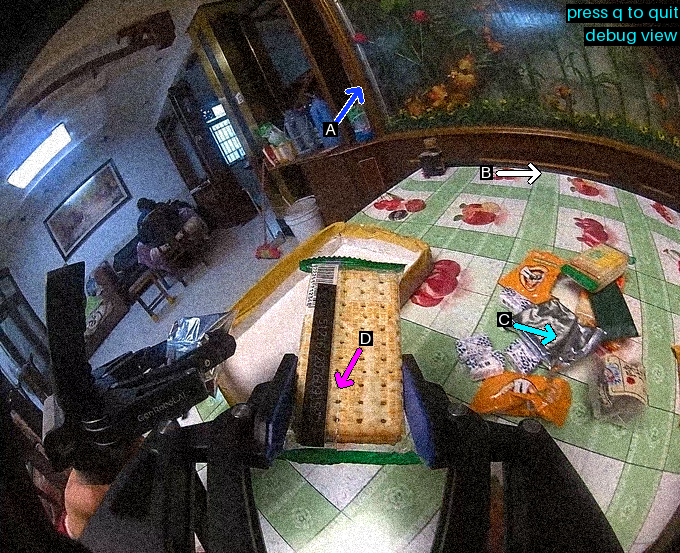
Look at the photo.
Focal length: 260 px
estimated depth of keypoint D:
0.101 m
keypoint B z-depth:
0.430 m
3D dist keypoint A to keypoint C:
1.542 m
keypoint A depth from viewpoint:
1.152 m
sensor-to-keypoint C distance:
0.173 m
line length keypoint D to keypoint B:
0.628 m
